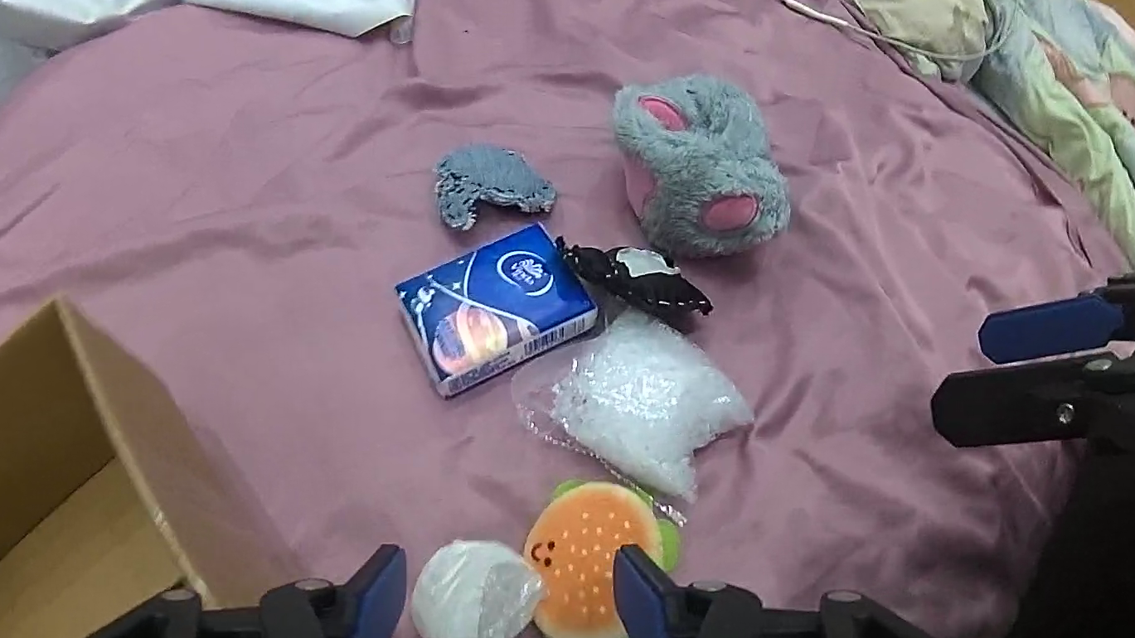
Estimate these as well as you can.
The vertical direction in the picture that takes the cardboard box at x=55, y=491 to the blue tissue pack is up.
The cardboard box at x=55, y=491 lies, in relation to the burger plush, on the left side of it in the image.
Measured against the blue tissue pack, the cardboard box at x=55, y=491 falls to the left in the image.
